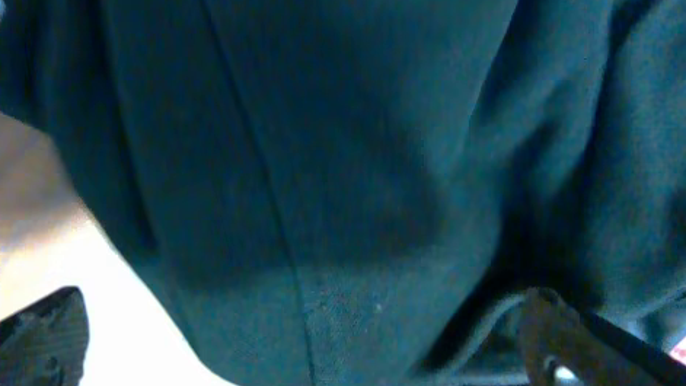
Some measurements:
> Does the garment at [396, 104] lie left or right of the jaws?
right
> How much further along its pointing direction must the tool tip go to reach the level of the garment? Measure in cm. A rough figure will do. Number only.
4
> Give the vertical distance between the gripper's pointing direction and the garment in the hand-mounted camera view. Measure in cm. A rough figure will do.
up: 3
